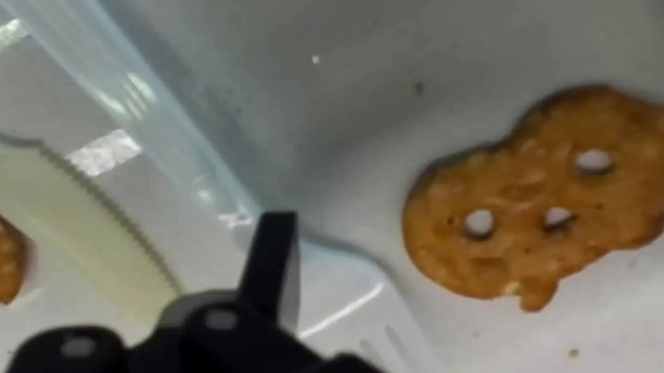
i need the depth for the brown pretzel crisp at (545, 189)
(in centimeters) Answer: 16.3cm
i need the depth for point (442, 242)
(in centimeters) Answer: 17.0cm
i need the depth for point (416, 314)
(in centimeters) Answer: 18.4cm
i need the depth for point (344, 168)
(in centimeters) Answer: 16.4cm
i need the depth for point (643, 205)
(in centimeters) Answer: 16.4cm
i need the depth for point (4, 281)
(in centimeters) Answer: 17.6cm
